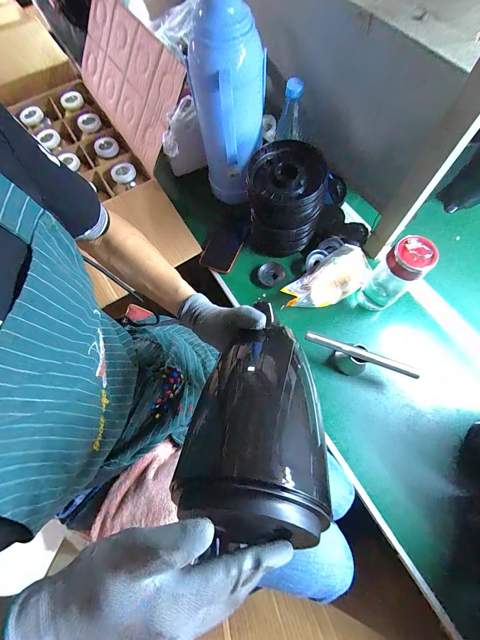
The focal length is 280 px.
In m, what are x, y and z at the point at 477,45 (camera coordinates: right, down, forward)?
(0.328, -0.380, 0.382)

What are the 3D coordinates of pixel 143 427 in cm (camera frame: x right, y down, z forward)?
(-14.3, 16.0, 41.1)

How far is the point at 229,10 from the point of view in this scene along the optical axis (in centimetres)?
38.6

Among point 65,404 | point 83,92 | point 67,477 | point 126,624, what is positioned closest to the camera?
point 126,624

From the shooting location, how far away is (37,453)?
0.781 ft

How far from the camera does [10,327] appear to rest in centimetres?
19.3

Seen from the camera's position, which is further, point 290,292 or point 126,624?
point 290,292

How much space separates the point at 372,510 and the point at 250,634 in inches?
13.96

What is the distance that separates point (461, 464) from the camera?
476 millimetres

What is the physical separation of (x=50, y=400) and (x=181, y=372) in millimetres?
236

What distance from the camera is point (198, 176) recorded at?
2.126 feet

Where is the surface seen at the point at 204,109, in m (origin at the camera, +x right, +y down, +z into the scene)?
(-0.064, -0.383, 0.504)

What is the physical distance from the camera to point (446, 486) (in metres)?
0.47

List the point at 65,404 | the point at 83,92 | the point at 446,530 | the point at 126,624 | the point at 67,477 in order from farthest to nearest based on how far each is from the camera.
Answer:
1. the point at 83,92
2. the point at 446,530
3. the point at 67,477
4. the point at 65,404
5. the point at 126,624

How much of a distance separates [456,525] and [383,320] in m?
0.36

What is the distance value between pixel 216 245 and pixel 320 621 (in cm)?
79.7

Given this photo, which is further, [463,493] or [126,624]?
[463,493]

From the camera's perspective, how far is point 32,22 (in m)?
0.90

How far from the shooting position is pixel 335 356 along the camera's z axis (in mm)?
542

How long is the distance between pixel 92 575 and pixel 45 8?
1808 mm

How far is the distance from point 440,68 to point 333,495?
63.6cm

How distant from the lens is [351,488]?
0.46 meters

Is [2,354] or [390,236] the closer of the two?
[2,354]
